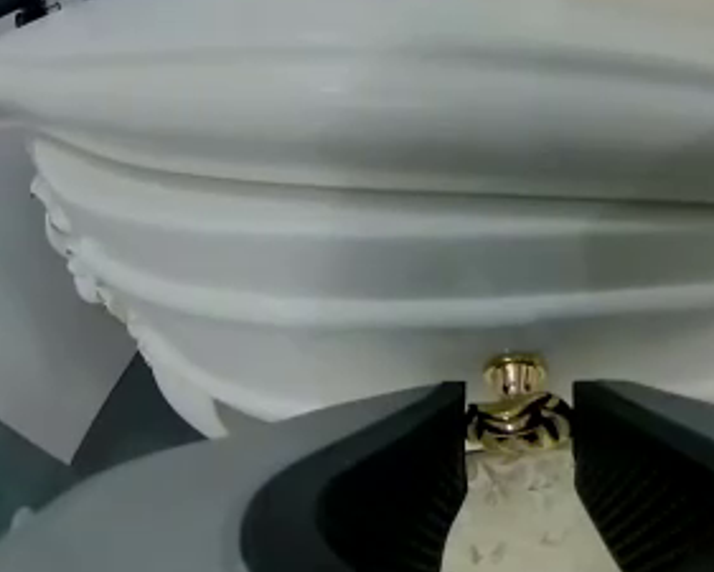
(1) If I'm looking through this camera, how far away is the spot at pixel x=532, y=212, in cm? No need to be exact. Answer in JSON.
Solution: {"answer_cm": 8}
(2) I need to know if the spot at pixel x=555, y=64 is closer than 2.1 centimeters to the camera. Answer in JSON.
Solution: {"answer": false}
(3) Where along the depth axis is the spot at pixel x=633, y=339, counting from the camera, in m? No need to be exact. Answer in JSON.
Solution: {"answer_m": 0.09}
